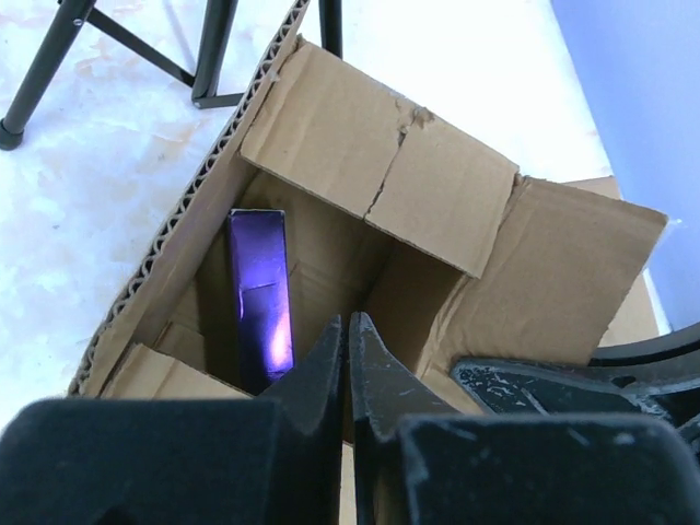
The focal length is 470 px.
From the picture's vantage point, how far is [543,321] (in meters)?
0.230

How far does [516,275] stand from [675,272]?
22.02 inches

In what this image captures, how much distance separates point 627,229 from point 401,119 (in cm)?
12.4

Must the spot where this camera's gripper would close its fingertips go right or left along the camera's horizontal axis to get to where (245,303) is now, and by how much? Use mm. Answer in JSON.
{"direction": "left", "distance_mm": 76}

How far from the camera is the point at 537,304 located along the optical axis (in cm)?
23.4

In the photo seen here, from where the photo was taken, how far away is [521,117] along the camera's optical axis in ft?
1.925

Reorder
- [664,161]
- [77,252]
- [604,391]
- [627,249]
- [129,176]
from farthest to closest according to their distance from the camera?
[664,161] → [129,176] → [77,252] → [627,249] → [604,391]

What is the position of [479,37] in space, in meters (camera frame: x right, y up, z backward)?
(0.161, 0.279, -0.584)

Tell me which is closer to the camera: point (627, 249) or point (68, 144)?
point (627, 249)

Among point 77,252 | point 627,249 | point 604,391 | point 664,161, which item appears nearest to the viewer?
point 604,391

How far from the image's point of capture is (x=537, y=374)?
0.702 ft

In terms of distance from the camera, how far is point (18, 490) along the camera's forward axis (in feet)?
0.099

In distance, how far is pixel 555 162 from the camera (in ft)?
1.957

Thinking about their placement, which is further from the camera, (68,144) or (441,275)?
(68,144)

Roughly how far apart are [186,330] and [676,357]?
314 millimetres

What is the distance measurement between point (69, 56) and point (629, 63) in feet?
2.186

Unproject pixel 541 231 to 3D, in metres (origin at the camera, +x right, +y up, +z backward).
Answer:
(0.100, 0.016, -0.246)

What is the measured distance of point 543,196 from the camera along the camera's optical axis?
0.253 meters

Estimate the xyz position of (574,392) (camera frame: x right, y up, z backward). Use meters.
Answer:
(0.097, -0.056, -0.202)

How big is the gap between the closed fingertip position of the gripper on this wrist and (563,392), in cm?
11.6

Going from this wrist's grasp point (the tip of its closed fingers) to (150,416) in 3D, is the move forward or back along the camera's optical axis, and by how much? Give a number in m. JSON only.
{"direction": "back", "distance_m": 0.116}

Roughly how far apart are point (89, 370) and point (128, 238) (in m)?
0.217

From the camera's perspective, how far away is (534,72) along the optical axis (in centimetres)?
61.0

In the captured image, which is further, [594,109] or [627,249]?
[594,109]

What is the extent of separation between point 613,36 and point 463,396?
624 mm

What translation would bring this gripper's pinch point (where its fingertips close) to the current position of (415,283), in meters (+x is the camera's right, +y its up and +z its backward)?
(0.043, 0.005, -0.165)

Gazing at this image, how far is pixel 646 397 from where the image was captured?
177 mm
